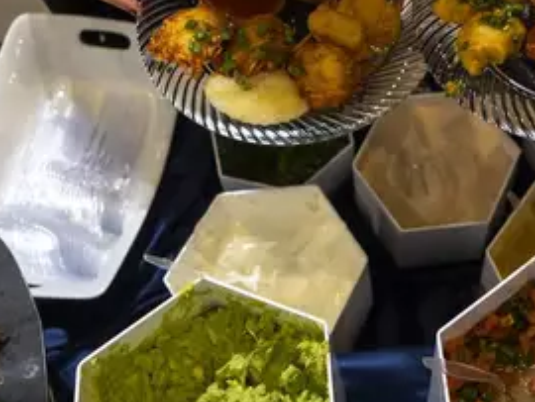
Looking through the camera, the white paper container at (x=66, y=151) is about 1257 millimeters away.
